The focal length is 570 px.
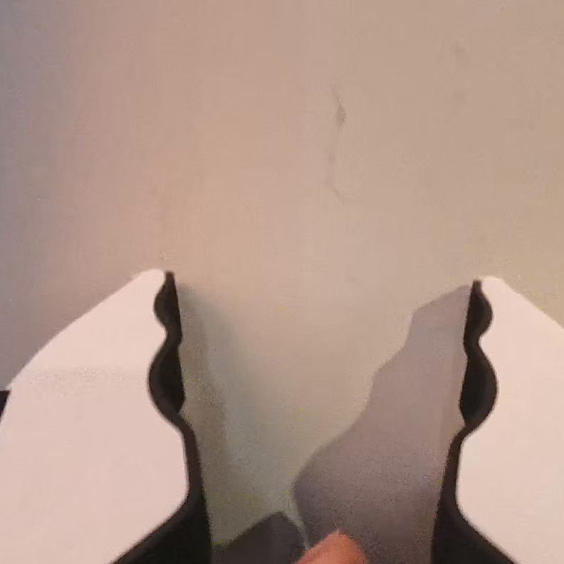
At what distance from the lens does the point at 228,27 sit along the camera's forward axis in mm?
167

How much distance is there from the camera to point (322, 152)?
15.5cm

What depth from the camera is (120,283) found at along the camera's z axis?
0.499 feet

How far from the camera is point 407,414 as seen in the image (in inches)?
5.40

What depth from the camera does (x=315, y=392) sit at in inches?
5.53

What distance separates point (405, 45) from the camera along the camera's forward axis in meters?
0.16

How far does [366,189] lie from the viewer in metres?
0.15

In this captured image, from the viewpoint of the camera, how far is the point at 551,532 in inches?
2.56

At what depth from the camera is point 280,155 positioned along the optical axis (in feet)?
0.51
